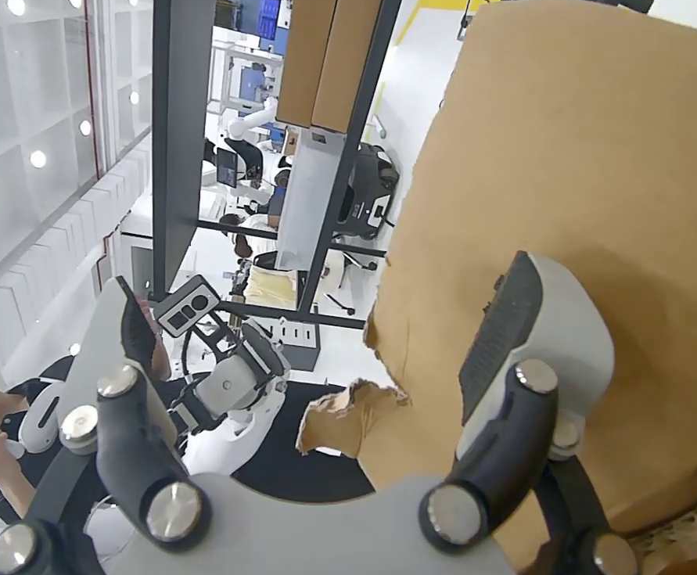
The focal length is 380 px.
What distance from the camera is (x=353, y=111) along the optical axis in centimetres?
57.8

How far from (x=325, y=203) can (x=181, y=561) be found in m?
0.677

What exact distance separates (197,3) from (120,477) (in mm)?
751

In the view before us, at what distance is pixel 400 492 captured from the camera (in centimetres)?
6.8

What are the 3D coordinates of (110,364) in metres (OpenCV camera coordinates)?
(-0.054, 0.018, 0.087)

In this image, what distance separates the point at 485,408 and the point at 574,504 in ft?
0.084

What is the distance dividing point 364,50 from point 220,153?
1.611 m

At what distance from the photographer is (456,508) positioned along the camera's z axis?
62 millimetres

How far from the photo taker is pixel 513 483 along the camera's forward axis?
0.067 metres

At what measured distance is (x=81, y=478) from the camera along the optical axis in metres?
0.076

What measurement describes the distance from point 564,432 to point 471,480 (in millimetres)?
26

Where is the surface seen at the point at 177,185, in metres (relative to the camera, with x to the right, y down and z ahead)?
(-0.330, -0.188, 0.701)

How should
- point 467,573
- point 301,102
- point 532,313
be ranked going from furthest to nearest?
point 301,102, point 532,313, point 467,573

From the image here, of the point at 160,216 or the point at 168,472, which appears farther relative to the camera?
the point at 160,216

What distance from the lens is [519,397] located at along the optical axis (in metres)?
0.074

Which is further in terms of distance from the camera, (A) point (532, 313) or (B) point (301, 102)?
(B) point (301, 102)

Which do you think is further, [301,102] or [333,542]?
[301,102]

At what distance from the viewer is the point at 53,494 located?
72 millimetres

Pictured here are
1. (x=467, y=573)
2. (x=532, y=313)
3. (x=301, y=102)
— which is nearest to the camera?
(x=467, y=573)

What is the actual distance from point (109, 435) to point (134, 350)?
1.09 inches

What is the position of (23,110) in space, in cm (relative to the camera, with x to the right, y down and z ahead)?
(-373.8, -197.3, 387.4)

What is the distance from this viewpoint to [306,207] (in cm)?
72.7

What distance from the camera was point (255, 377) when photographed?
0.368 m
